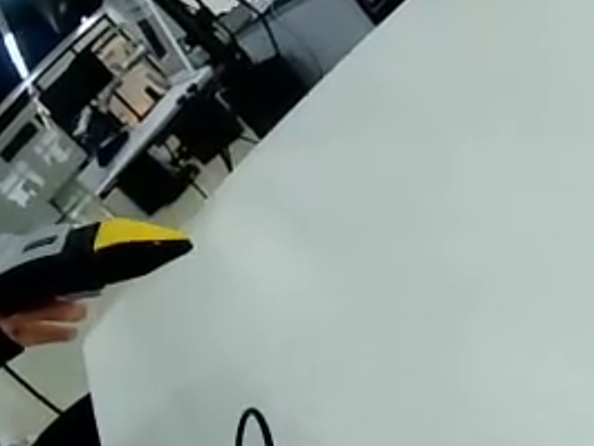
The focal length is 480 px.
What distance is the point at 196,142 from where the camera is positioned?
3.783m

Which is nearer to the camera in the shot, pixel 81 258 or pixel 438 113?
pixel 81 258

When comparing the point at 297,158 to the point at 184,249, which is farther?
the point at 297,158

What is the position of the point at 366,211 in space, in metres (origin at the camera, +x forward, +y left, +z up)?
(0.343, -0.051, 0.008)

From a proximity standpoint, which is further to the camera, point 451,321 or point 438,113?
point 438,113

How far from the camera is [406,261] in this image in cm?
27.5

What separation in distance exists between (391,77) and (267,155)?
18.0cm

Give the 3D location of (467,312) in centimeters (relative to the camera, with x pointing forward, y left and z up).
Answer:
(21.7, -8.3, -4.2)

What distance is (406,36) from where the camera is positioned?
22.84 inches

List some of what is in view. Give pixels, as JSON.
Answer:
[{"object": "ring", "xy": [254, 431]}]

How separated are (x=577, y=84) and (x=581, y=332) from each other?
0.644 ft

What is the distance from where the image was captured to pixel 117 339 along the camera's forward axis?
0.483 metres

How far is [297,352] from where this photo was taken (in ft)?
0.914

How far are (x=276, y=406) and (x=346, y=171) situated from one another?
0.222m

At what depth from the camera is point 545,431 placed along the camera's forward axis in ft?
0.484

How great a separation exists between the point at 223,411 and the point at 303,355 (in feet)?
0.214

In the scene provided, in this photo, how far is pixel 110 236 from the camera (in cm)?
21.2

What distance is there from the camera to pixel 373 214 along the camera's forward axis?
0.336 meters
